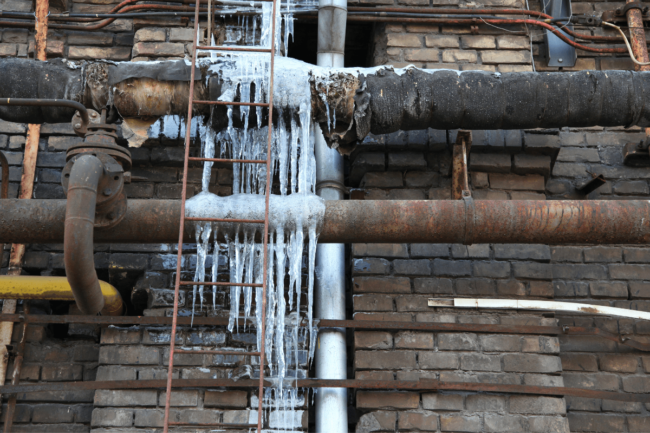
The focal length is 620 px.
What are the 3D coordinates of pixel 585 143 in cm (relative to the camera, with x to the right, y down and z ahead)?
(185, -52, 441)

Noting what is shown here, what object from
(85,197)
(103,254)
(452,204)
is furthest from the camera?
(103,254)

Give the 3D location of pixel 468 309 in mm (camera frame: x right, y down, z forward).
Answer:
(864, 563, 3738)

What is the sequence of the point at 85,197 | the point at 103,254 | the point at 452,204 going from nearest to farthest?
the point at 85,197 < the point at 452,204 < the point at 103,254

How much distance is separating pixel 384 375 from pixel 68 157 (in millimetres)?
2078

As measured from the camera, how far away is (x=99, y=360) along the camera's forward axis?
3.60 meters

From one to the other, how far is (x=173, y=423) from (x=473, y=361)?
175cm

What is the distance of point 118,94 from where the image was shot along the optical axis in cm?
332

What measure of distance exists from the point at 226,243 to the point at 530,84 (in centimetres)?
190

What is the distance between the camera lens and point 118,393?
11.5ft

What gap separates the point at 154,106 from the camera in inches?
132

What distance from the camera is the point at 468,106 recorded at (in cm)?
345

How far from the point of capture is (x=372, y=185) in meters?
4.04

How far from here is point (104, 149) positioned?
120 inches

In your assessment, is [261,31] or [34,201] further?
[261,31]

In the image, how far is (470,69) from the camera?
421 cm

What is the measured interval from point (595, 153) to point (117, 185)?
3239 mm

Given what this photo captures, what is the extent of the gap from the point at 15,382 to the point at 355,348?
199 cm

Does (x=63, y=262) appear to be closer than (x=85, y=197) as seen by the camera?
No

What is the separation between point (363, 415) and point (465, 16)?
275 centimetres

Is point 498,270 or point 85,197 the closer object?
point 85,197

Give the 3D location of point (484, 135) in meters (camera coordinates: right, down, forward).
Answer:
(1.03, -0.52, 4.00)

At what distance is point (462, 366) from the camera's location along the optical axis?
3.60 meters
